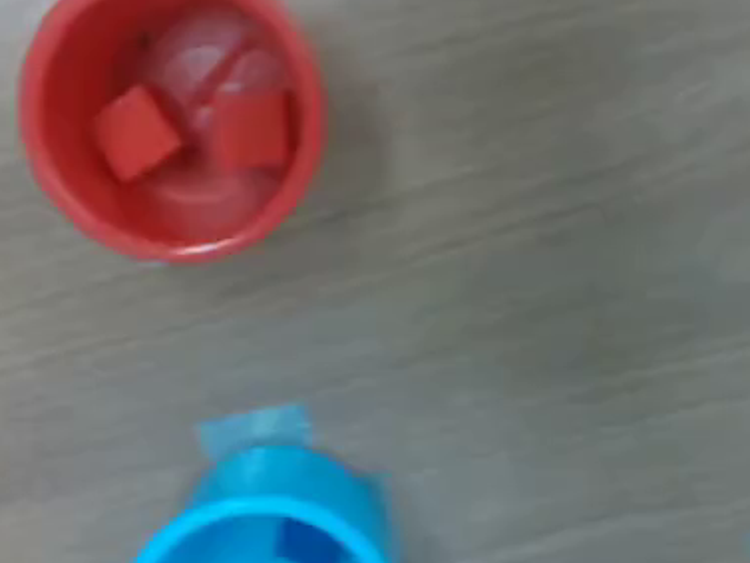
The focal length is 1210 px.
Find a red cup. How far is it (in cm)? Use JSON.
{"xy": [182, 26], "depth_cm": 44.0}
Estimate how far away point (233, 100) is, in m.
0.421
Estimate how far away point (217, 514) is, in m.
0.418
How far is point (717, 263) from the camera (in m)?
0.471
